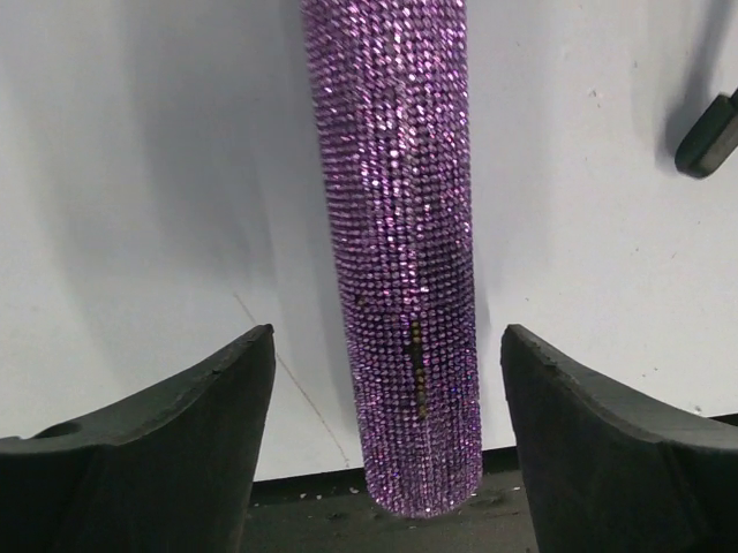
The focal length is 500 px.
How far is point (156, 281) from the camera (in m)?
0.166
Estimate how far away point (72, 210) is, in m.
0.161
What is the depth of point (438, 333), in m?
0.130
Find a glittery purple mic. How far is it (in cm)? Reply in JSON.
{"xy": [386, 45], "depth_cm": 10.9}
